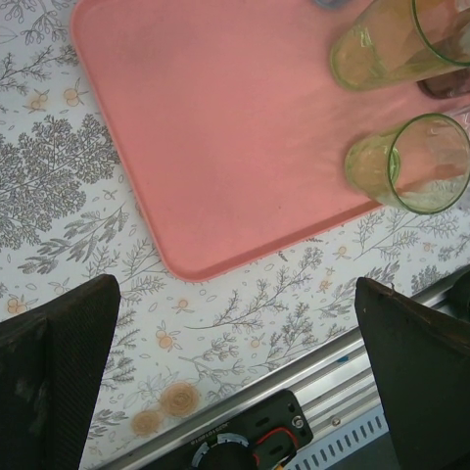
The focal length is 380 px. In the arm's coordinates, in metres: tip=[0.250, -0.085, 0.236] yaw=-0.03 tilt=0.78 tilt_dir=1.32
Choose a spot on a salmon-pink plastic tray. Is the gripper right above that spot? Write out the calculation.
Salmon-pink plastic tray: at (217, 128)
Going straight down, the gripper lands at: (186, 229)
Error right in the picture ~ 0.030 m
Error up in the picture ~ 0.095 m
Picture right, in the arm's axes = (cos(yaw), sin(yaw)) = (cos(-0.03), sin(-0.03)) = (1.000, -0.030)
Picture up, in the arm's axes = (-sin(yaw), cos(yaw)) = (0.030, 1.000)
Move = error right * picture right + error up * picture up = 0.030 * (1.000, -0.030) + 0.095 * (0.030, 1.000) = (0.033, 0.094) m
Target = tip + move = (0.250, -0.085) + (0.033, 0.094) = (0.283, 0.009) m
Distance to move = sqrt(0.033**2 + 0.094**2) = 0.100 m
Lined up (within 0.02 m)? 0.100 >= 0.02, so no
